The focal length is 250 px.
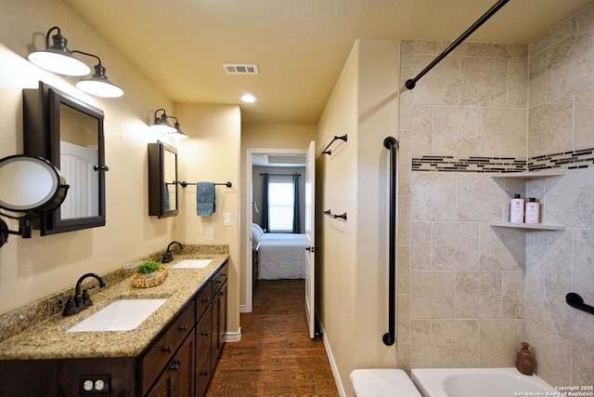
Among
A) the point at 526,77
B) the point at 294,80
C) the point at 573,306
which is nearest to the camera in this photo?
the point at 573,306

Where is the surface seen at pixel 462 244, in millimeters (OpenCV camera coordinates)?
(1065, 298, 1598)

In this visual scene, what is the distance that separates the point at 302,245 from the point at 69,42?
12.9 feet

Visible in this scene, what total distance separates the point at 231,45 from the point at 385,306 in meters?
1.98

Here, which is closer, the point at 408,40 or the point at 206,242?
the point at 408,40

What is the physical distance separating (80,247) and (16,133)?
0.65 metres

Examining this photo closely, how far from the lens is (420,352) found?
1577mm

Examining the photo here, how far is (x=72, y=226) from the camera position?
130cm

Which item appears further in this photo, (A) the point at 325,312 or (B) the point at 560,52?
(A) the point at 325,312

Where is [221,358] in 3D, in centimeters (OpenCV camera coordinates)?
(-73, 153, 239)

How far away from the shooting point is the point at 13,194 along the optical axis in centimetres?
99

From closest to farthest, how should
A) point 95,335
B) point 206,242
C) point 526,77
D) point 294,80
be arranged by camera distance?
point 95,335
point 526,77
point 294,80
point 206,242

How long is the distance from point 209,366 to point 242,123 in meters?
2.74

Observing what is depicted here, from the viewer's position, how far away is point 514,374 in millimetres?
1532

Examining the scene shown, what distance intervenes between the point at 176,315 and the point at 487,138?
217cm

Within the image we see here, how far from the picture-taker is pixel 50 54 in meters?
1.07

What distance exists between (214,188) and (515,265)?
2.56m

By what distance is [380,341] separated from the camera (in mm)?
1569

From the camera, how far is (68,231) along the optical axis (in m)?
1.26

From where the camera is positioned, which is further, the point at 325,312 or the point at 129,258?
the point at 325,312

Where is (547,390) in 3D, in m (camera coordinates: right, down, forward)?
(1.42, 1.09, 1.41)

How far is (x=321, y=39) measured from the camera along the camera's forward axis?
5.26 feet

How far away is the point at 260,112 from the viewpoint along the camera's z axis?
2928 millimetres
